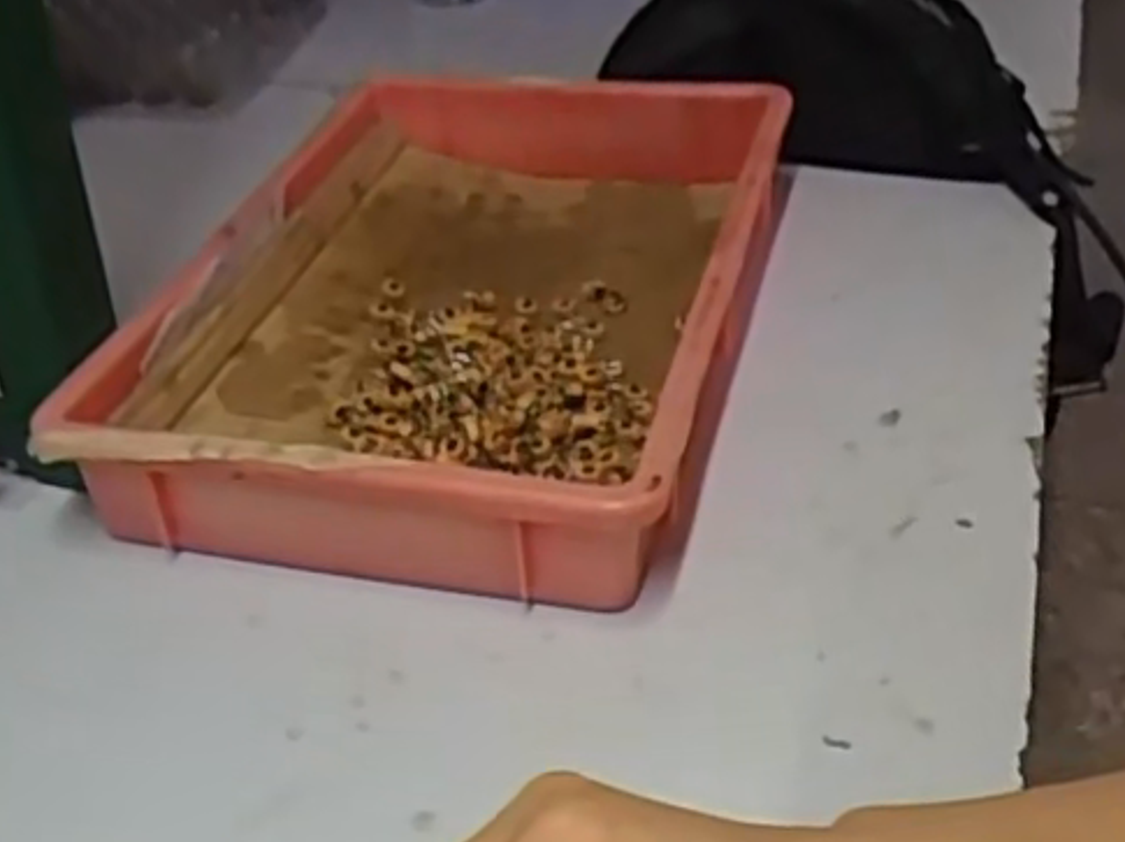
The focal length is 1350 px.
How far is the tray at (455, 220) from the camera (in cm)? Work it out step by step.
Opposite edges: (36, 411), (722, 411)
Real span ≈ 31.7 cm
Span in pixels = 722 - 36 = 686 px
Distance = focal length * real span / span in pixels = 1350 * 31.7 / 686 = 62.4 cm
